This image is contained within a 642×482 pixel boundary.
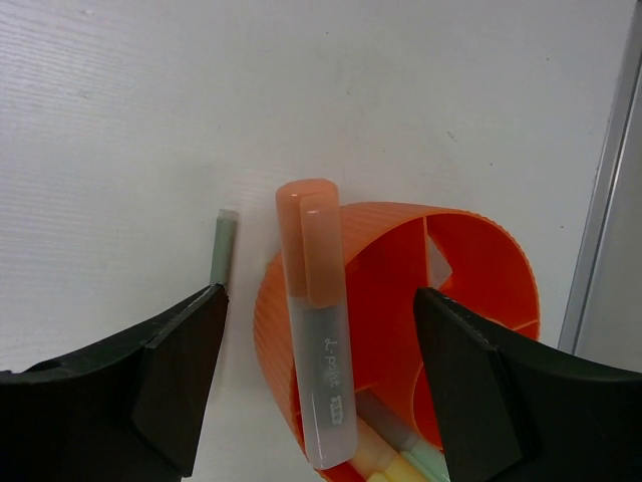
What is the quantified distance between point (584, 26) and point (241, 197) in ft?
1.072

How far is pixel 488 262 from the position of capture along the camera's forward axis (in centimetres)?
22.7

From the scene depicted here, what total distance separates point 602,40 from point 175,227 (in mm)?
389

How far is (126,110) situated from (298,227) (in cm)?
13.3

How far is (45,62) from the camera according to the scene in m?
0.189

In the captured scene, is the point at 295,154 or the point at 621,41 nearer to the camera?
the point at 295,154

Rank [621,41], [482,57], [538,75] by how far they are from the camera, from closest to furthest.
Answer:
[482,57]
[538,75]
[621,41]

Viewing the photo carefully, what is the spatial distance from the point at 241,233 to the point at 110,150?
0.083 meters

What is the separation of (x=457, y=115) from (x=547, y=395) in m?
0.268

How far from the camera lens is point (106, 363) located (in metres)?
0.076

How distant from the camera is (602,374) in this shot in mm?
64

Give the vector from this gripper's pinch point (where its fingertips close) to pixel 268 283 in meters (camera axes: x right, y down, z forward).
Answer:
(-0.028, 0.005, 0.079)

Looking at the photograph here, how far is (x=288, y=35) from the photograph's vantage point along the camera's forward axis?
23.4cm

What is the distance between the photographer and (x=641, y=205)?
0.433 meters

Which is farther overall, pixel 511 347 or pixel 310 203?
pixel 310 203

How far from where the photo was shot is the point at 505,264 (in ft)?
0.713

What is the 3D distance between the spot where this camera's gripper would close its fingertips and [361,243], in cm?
3.2

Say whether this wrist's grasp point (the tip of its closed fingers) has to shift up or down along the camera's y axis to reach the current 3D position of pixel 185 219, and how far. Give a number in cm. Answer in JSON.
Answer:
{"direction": "up", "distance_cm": 3.2}

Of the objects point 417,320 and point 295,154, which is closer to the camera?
point 417,320

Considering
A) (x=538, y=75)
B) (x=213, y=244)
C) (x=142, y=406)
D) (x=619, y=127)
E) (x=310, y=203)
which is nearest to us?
(x=142, y=406)

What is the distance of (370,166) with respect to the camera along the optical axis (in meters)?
0.269

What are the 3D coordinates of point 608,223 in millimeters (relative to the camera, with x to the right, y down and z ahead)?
(308, -17, 414)

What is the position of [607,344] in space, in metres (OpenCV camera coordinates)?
(0.336, 0.122, 0.453)

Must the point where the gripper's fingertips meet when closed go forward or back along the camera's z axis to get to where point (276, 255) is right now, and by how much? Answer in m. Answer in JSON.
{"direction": "forward", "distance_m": 0.099}

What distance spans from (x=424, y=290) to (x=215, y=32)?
181mm

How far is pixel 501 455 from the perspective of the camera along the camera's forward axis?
0.254 feet

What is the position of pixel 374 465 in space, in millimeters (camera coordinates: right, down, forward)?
(27, 108, 187)
